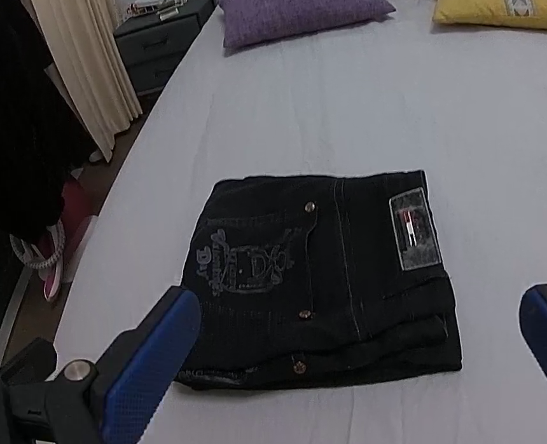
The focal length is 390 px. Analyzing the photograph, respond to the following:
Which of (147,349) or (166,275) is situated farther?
(166,275)

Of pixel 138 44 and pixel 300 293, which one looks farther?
pixel 138 44

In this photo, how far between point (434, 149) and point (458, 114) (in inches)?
3.83

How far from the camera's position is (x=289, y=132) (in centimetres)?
56.0

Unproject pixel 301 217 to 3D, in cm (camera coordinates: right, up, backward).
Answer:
(2.9, 0.5, -40.0)

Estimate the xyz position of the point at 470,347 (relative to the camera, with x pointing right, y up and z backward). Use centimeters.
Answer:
(15.0, -10.5, -27.2)

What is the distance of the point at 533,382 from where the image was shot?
0.759ft

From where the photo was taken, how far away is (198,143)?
59.8 centimetres

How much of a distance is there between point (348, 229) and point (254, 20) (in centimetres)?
67.2

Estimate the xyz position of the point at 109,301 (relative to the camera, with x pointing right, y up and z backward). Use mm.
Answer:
(-187, -92, -409)

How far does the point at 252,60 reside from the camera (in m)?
0.793

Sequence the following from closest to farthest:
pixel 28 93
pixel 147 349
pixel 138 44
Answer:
pixel 147 349, pixel 28 93, pixel 138 44

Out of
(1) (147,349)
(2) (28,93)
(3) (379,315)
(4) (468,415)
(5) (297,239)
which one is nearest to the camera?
(1) (147,349)

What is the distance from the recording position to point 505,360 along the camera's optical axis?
0.832ft

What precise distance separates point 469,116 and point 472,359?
369 millimetres

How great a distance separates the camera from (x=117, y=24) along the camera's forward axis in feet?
5.406

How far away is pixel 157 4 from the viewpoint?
157.5 centimetres

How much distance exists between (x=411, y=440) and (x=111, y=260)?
1.249 feet

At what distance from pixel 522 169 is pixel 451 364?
0.889ft

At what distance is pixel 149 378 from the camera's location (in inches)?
3.74

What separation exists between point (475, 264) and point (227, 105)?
499mm

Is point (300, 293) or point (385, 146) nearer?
point (300, 293)

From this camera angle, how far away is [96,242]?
488mm
